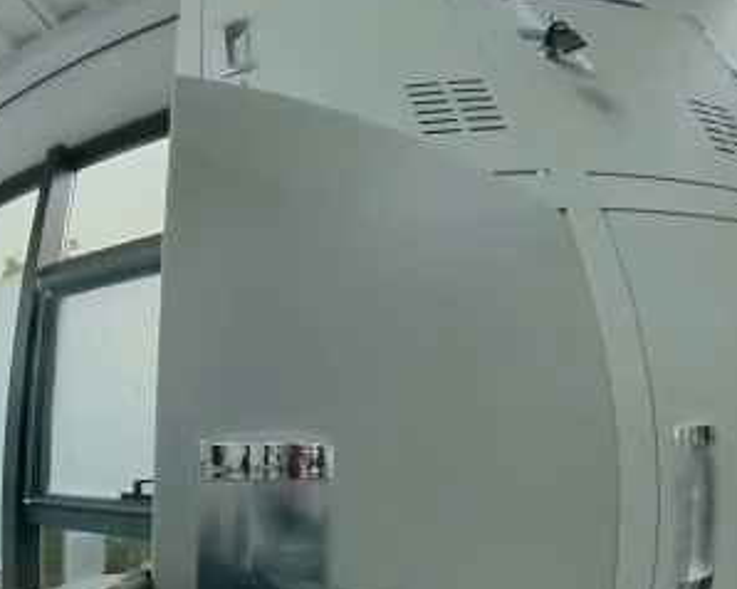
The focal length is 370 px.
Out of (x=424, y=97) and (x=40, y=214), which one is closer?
(x=424, y=97)

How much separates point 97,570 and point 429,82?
135.2 centimetres

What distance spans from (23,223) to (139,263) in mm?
857

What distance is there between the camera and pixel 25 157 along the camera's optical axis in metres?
1.303

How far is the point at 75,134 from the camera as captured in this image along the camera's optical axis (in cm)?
134.0

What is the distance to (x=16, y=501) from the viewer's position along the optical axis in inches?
27.07

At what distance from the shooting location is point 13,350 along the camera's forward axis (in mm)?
896

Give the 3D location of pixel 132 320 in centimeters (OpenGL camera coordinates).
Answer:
(-73.3, -5.2, -103.9)

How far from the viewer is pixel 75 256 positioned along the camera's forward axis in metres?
1.183

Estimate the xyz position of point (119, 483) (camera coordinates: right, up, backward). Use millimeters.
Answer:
(-698, -543, -828)

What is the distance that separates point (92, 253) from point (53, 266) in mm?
190

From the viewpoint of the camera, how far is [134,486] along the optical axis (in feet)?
2.703

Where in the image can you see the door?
(401, 389)

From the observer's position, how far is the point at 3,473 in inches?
28.14

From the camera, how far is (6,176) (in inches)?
52.06

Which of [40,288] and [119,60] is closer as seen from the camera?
[40,288]

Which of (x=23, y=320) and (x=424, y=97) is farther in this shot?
(x=23, y=320)

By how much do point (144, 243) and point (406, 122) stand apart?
1058 millimetres
